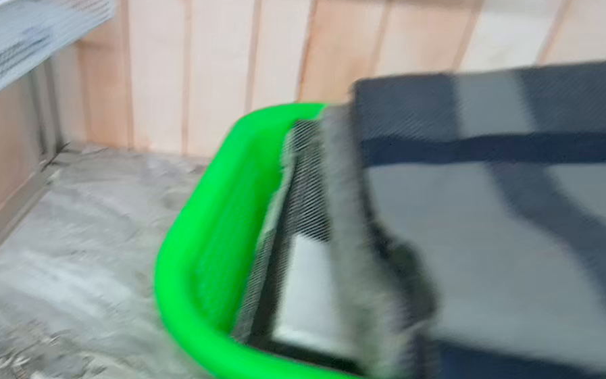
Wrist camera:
The camera is separated from pixel (597,305) by 18 centimetres.
The camera is separated from pixel (370,138) by 28 centimetres.
The camera is separated from pixel (34,364) by 24 centimetres.
The camera is separated from pixel (78,78) by 50 centimetres.
The camera is separated from pixel (86,377) by 25 centimetres.
The camera is separated from pixel (294,343) by 21 centimetres.
The scene depth at pixel (229,37) is 48 centimetres.
The real-world distance between pixel (34,364) and pixel (370,138) is approximately 24 centimetres.
